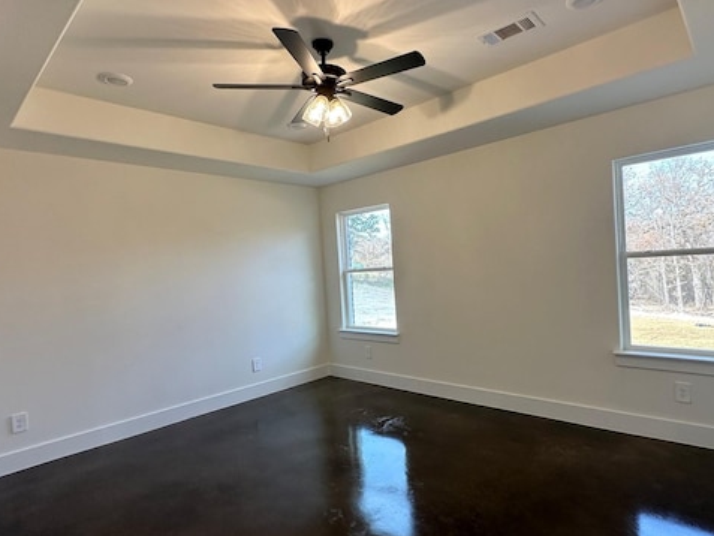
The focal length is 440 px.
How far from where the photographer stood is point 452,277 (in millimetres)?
4325

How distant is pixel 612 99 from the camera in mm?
2980

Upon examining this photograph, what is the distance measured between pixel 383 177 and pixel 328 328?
6.77 ft

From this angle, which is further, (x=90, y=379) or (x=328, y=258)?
(x=328, y=258)

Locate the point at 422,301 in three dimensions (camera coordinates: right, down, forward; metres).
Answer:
(0.72, 0.36, 4.62)

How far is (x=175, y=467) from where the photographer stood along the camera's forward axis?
3303 millimetres

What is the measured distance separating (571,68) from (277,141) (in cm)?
285

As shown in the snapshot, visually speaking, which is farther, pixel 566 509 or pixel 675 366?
pixel 675 366

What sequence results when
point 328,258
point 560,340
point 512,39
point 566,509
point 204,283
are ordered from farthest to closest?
point 328,258 → point 204,283 → point 560,340 → point 512,39 → point 566,509

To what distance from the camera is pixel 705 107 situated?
9.14ft

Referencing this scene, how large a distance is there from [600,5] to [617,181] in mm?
1342

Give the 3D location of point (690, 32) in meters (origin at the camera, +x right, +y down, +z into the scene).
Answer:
(1.73, -1.21, 2.15)

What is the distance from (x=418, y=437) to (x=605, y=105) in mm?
2892

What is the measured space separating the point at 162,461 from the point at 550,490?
2.79 m

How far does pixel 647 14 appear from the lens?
2458 millimetres

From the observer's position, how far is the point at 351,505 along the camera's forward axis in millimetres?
2545

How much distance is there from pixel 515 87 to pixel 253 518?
10.9 ft

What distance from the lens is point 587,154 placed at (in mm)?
3349

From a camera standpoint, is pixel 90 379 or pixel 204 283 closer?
pixel 90 379

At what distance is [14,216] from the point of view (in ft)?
11.7

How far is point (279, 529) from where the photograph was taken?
2383mm

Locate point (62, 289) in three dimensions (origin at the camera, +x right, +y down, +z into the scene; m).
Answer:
(-2.39, 0.18, 3.77)

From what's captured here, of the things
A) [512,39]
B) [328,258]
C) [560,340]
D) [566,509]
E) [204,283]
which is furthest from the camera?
[328,258]
